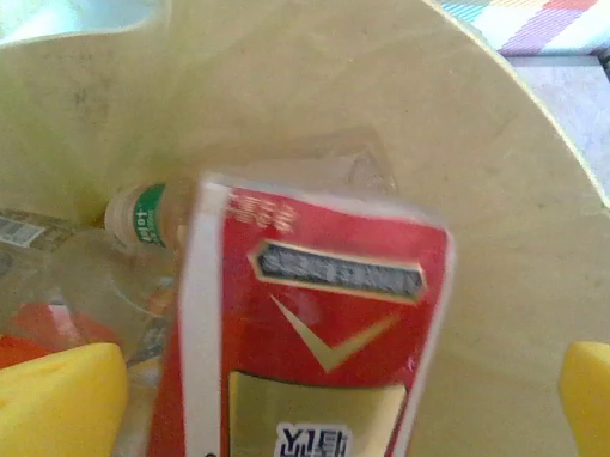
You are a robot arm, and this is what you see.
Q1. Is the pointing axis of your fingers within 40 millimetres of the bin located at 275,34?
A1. no

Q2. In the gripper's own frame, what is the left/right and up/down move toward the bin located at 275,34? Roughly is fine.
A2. left 1 inch, up 2 inches

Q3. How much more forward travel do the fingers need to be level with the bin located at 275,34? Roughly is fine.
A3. approximately 5 inches

